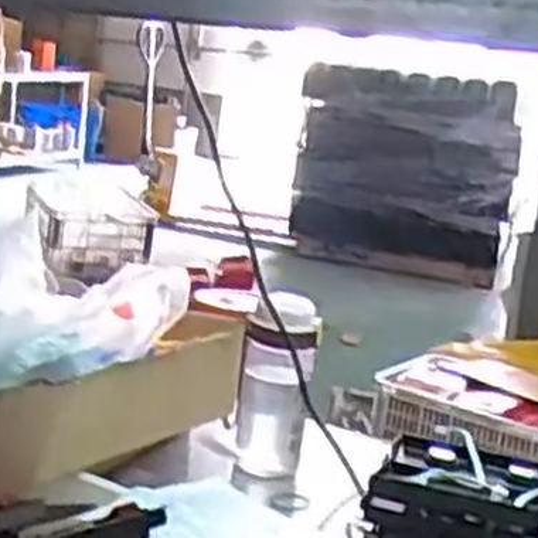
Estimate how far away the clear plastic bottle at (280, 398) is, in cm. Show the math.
Endpoints: (289, 292), (259, 478)
Physical size: about 20.9 cm
Apparent size = sqrt((289 - 259)^2 + (478 - 292)^2) = 188 px
Focal length: about 1060 px
Depth = focal length * physical size / apparent size = 1060 * 20.9 / 188 = 117.8 cm
